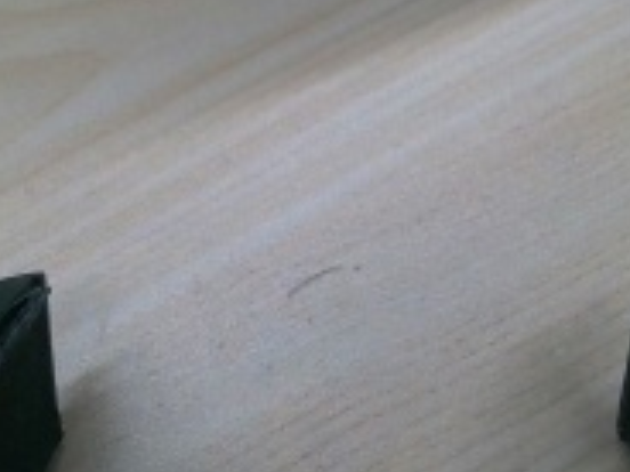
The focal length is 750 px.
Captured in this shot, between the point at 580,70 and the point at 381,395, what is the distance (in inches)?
2.89

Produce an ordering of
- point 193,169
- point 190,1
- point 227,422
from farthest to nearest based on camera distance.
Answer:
point 190,1, point 193,169, point 227,422

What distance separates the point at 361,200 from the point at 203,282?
29 mm

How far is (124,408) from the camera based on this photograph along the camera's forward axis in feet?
0.335

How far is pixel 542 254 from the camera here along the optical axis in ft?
0.388

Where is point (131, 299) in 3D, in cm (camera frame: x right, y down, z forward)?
(-2.8, 1.0, 11.1)

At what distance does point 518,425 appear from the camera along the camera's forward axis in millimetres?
103

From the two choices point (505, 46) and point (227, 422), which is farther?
point (505, 46)

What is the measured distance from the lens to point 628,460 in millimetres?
102

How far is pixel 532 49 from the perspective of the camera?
141mm

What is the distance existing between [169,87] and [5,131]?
0.030 m

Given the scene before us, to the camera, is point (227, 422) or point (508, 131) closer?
point (227, 422)

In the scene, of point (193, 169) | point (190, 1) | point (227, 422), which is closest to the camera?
point (227, 422)

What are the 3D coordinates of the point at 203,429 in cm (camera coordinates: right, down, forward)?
(-1.6, 2.7, 10.1)

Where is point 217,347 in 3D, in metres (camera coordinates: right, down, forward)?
(-0.014, 0.016, 0.108)

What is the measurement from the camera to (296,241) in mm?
118

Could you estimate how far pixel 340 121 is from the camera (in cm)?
13.1

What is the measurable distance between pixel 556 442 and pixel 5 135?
0.101 meters

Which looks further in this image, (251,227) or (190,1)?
(190,1)

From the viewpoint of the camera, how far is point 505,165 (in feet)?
0.417

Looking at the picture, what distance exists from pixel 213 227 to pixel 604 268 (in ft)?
0.200

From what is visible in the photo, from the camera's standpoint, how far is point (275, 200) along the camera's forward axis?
12.2 centimetres

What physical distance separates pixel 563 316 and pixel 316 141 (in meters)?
0.049
